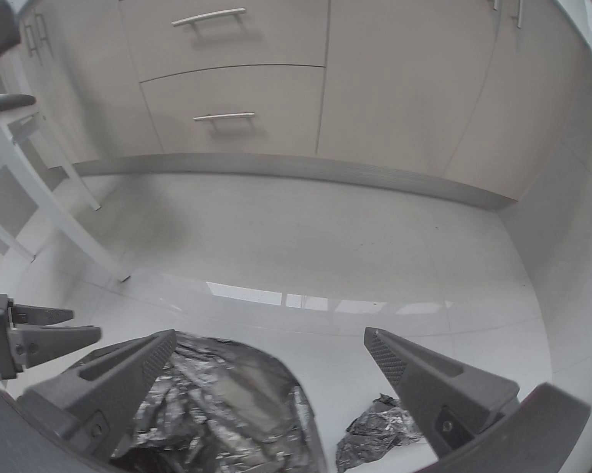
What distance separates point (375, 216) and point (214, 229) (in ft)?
1.426

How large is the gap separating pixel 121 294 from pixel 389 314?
58.4 cm

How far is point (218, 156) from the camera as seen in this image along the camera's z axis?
566mm

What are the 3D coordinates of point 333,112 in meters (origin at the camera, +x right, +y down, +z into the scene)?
(0.092, -0.277, 0.404)

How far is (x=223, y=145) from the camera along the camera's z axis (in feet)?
1.583

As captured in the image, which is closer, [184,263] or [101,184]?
[184,263]

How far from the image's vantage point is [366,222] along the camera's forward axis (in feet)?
1.728

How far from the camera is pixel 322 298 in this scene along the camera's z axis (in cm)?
38.8

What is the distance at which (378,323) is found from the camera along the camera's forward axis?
0.368m

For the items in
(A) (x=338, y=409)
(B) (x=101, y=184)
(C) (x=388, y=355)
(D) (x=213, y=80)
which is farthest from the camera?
(B) (x=101, y=184)

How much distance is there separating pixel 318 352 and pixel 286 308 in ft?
0.332

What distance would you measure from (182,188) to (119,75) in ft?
1.260

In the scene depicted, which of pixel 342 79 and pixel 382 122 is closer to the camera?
pixel 342 79

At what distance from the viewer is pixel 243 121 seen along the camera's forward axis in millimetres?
427

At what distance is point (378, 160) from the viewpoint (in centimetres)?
49.0

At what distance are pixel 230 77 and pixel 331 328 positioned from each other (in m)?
0.555

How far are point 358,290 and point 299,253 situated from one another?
0.491 ft

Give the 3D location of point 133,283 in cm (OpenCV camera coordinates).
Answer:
(-36.7, 11.1, 35.7)

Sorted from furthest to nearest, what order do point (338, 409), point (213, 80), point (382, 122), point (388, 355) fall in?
point (382, 122)
point (213, 80)
point (338, 409)
point (388, 355)

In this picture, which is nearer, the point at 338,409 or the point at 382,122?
the point at 338,409

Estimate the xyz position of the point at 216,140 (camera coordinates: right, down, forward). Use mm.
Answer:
(-205, -258, 468)

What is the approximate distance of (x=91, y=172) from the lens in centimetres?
59.1

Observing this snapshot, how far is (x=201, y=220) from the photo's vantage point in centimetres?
48.8
